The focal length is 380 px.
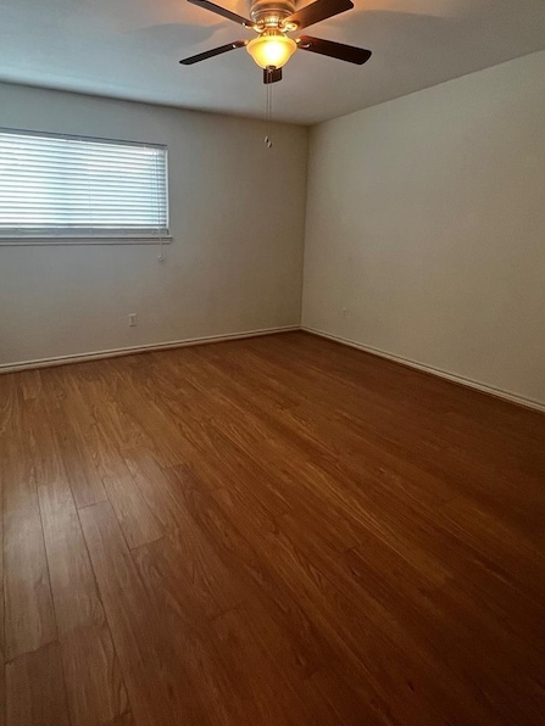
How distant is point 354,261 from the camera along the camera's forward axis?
13.7 feet

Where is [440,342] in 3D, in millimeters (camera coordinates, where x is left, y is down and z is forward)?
(-1479, -236, 3601)

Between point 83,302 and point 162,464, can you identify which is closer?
point 162,464

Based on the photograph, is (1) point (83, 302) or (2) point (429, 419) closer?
(2) point (429, 419)

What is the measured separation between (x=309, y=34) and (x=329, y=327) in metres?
3.05

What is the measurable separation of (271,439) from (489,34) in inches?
113

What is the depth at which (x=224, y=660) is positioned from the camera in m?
1.35

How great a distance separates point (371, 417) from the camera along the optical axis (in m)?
2.89

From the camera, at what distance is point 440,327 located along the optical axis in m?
3.56

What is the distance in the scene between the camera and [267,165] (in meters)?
4.14

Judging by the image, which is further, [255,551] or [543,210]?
[543,210]

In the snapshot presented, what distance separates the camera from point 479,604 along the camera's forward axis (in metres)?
1.60

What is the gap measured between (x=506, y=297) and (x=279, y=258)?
2435 millimetres

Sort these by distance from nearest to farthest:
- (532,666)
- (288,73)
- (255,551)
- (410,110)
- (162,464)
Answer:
(532,666) < (255,551) < (162,464) < (288,73) < (410,110)

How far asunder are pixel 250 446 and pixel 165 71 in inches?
110

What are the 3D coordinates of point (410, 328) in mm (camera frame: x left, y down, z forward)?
(-1294, -389, 3807)

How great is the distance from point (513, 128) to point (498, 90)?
32 cm

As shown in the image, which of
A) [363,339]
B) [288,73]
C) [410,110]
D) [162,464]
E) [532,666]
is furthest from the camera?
[363,339]

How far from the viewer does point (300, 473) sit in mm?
2240

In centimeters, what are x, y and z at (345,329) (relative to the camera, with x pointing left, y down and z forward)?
(-81, -45, 449)

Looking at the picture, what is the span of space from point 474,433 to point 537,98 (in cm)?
235

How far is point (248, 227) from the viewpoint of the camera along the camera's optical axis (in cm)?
425

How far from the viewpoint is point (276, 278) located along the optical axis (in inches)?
184
